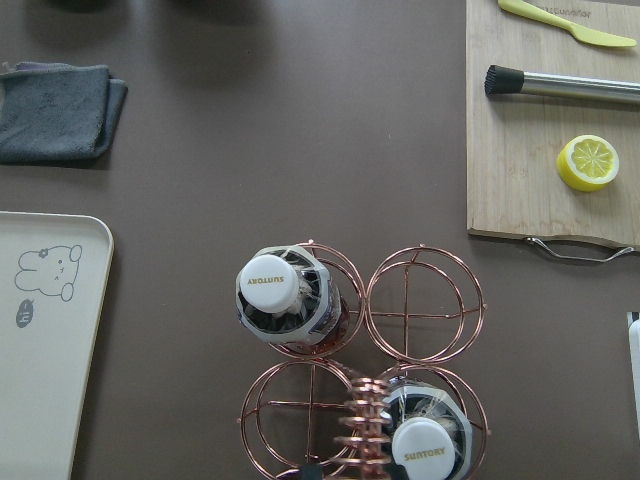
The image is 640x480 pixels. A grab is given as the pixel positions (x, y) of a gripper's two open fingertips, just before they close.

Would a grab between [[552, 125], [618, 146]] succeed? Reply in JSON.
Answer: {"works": false, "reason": "slips"}

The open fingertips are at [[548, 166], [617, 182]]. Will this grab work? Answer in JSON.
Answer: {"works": true}

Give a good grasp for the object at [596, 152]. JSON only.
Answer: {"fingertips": [[555, 142], [611, 192]]}

